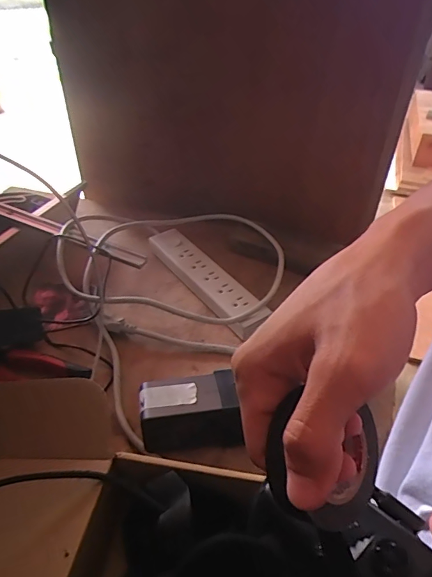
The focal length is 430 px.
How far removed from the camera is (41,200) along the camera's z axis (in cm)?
69.0

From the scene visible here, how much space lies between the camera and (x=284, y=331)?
0.647ft

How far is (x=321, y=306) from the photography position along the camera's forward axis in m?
0.193

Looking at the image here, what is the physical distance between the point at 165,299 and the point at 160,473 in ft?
0.970

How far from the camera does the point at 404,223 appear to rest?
212 mm

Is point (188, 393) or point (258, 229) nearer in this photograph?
point (188, 393)

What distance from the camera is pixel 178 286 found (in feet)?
2.060

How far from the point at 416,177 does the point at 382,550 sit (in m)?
2.732

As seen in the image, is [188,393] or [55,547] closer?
[55,547]

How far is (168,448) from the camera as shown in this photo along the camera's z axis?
425 millimetres

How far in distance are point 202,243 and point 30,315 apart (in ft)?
0.896

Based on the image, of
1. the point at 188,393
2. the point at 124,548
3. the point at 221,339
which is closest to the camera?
the point at 124,548

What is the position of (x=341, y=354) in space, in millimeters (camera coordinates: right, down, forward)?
(50, 26, 171)

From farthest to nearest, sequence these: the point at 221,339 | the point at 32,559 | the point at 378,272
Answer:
the point at 221,339, the point at 32,559, the point at 378,272

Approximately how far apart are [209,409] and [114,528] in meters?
0.125

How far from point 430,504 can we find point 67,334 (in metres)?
0.432

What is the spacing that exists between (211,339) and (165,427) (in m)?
0.164

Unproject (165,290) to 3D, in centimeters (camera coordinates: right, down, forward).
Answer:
(-7.3, 0.2, 61.9)

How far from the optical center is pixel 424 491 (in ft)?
0.906

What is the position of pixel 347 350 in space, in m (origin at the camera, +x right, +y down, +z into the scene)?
(0.052, 0.025, 0.171)

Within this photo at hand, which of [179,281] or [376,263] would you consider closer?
[376,263]

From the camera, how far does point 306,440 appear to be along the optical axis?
6.60 inches

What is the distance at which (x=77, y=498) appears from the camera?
33.2 cm
